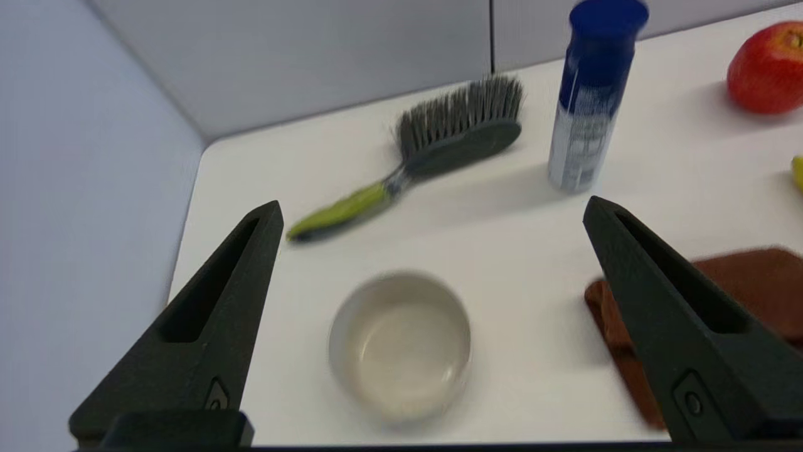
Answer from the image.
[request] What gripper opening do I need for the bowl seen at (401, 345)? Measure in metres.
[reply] 0.113 m
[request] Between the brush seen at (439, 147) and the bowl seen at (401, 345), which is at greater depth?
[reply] My answer is the brush.
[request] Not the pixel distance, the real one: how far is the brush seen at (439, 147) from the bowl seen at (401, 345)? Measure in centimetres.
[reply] It's about 20.4 cm.
